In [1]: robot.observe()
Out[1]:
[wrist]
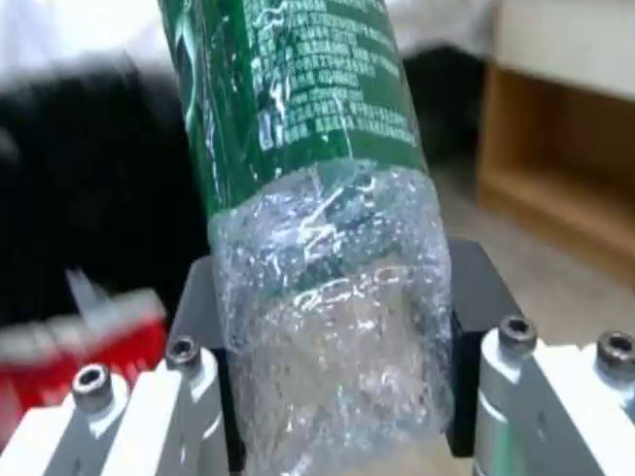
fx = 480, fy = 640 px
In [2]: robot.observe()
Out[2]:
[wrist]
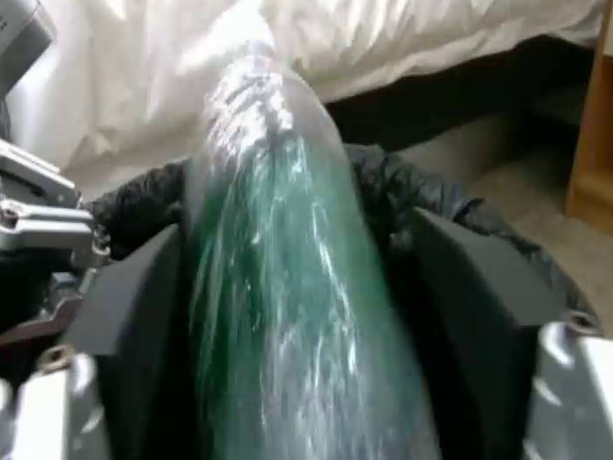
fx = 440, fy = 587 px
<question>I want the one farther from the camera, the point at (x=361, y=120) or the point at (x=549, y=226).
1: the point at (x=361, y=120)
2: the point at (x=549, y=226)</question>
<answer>2: the point at (x=549, y=226)</answer>
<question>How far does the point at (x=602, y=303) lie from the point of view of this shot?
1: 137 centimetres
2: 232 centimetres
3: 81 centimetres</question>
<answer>3: 81 centimetres</answer>
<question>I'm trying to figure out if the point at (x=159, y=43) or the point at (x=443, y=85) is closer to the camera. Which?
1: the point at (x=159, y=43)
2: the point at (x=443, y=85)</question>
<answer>1: the point at (x=159, y=43)</answer>
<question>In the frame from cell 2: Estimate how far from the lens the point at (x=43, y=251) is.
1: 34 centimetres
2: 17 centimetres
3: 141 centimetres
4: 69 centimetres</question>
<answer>2: 17 centimetres</answer>
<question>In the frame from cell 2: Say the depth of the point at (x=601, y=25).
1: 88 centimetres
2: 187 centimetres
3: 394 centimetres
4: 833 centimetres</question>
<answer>1: 88 centimetres</answer>
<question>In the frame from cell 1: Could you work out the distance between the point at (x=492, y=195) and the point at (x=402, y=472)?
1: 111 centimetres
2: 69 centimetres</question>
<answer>2: 69 centimetres</answer>
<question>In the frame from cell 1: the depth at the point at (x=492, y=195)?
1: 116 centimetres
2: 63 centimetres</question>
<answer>1: 116 centimetres</answer>
